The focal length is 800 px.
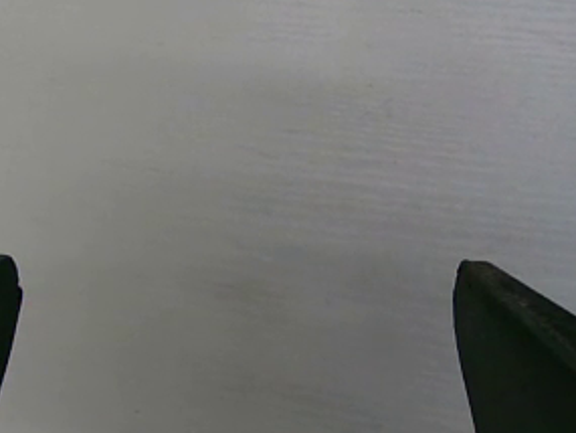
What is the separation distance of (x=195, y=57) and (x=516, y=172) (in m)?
0.122

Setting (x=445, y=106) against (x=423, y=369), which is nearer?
(x=445, y=106)

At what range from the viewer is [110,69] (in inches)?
11.50

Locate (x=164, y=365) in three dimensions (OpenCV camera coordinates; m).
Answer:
(-0.050, 0.059, 0.318)

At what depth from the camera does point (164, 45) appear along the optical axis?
28.7 centimetres

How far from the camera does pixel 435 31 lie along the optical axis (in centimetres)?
27.4

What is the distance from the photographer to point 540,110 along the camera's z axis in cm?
27.6

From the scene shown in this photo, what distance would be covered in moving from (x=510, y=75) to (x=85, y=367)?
0.199 meters

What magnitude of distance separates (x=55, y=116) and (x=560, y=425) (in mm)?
244

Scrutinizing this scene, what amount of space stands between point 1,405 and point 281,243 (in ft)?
0.466

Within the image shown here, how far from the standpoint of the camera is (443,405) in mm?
307

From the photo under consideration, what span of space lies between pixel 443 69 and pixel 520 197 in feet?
0.174

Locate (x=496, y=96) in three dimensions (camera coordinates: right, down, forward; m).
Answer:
(0.072, -0.042, 0.277)

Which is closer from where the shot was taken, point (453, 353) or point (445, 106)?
point (445, 106)

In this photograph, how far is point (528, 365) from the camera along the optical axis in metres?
0.110

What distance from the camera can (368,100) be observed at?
0.283 metres

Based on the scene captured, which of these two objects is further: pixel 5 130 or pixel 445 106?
pixel 5 130

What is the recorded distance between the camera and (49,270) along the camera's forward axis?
1.034 feet

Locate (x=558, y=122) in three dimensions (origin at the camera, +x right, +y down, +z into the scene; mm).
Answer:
(93, -33, 276)

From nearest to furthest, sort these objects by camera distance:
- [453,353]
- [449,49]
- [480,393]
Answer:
[480,393] → [449,49] → [453,353]

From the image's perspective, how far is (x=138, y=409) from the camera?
32.5 cm

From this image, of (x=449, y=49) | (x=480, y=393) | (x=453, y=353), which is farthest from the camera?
(x=453, y=353)

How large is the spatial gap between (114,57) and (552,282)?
180 mm
